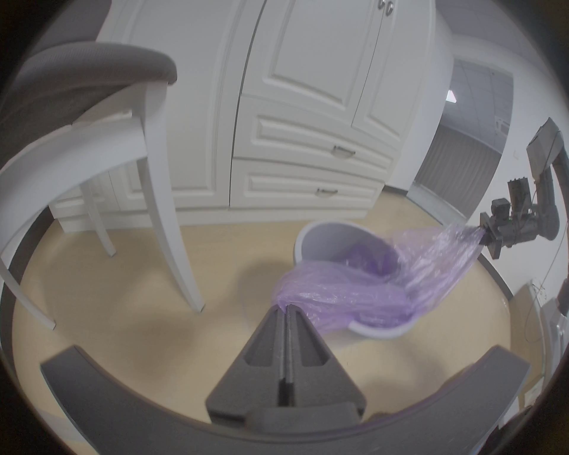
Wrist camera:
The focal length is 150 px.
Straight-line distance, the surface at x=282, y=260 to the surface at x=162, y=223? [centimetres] Looks like 40 centimetres.
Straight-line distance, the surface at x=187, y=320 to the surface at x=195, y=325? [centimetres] Looks like 2 centimetres.
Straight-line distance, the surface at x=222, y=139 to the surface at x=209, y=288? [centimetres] Looks like 41 centimetres.
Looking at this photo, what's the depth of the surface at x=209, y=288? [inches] About 15 inches.
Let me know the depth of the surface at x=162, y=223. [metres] Roughly 0.15 metres from the viewpoint.
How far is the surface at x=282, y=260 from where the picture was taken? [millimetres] 507 millimetres.
